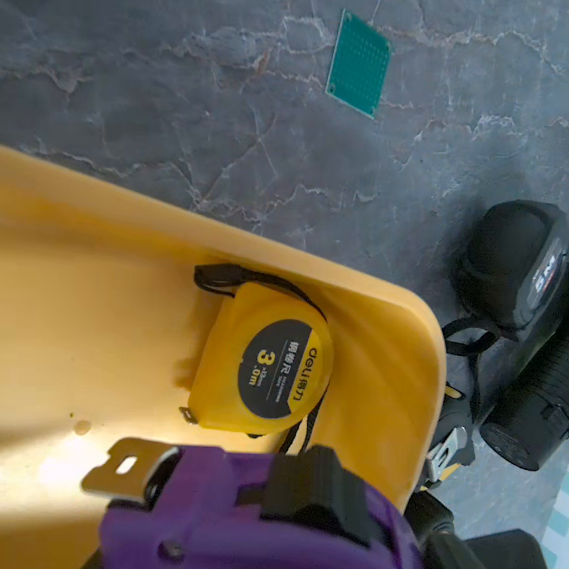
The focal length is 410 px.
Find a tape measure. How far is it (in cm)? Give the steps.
Pixel: (264, 368)
Endpoints: (205, 346), (332, 358)
Size in pixels = sqrt((332 - 205)^2 + (358 - 346)^2) = 128 px
Actual size: about 5.5 cm
Distance = focal length * actual size / size in pixels = 410 * 5.5 / 128 = 17.6 cm
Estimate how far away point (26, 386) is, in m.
0.141
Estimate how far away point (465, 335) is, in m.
0.283
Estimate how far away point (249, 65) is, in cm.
15.1
